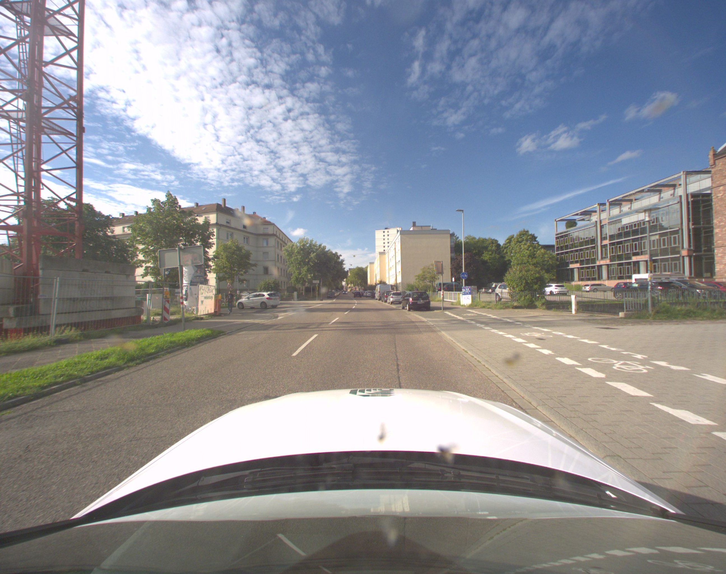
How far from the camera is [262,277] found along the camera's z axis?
5871 cm

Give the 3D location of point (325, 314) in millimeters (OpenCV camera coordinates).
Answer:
(-2790, 1899, 17752)

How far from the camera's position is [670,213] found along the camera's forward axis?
132 ft

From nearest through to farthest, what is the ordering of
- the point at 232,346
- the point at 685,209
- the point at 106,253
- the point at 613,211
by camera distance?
the point at 232,346, the point at 106,253, the point at 685,209, the point at 613,211

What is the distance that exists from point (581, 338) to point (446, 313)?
946cm

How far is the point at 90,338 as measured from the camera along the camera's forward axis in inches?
360

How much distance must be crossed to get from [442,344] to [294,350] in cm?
385

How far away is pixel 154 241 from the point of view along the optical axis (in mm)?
19748

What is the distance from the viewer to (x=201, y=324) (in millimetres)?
13449

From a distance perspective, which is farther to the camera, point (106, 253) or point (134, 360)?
point (106, 253)

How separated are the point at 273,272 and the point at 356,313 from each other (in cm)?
4555

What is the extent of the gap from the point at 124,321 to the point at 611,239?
6949cm

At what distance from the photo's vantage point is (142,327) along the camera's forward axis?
11.4 m

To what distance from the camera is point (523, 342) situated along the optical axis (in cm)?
709

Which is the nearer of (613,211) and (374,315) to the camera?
(374,315)

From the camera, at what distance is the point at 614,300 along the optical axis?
19306 millimetres

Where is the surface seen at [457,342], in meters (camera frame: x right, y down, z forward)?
(2.41, 1.51, 7.31)

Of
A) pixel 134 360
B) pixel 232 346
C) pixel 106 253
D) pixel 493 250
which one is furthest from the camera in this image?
pixel 493 250

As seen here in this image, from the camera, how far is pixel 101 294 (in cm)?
1165

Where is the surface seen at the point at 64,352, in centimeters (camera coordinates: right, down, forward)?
(-809, 176, 723)

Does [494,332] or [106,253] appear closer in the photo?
[494,332]

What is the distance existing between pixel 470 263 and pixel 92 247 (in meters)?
63.9

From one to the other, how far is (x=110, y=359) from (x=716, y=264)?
58.5 metres
